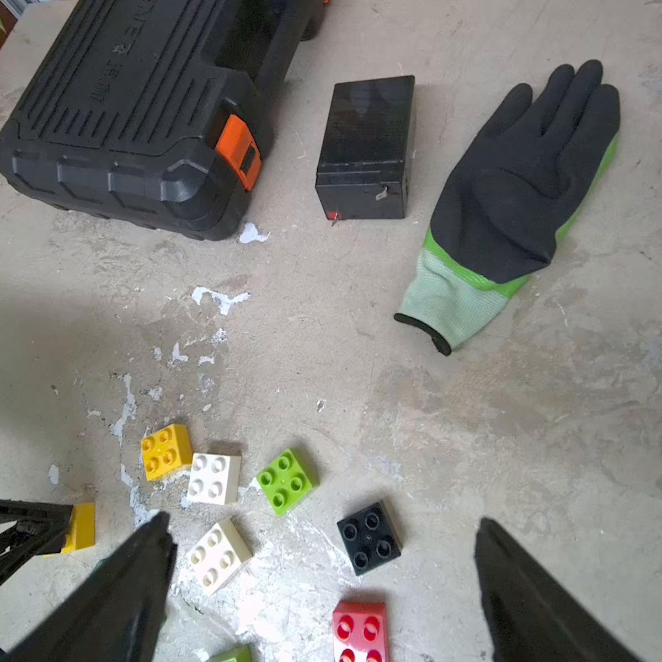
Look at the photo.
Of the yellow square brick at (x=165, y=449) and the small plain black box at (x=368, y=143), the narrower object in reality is the yellow square brick.
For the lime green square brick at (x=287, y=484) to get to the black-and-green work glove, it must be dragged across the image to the right.
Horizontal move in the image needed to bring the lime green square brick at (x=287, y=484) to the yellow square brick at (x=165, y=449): left.
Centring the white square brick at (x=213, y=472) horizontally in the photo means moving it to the right.
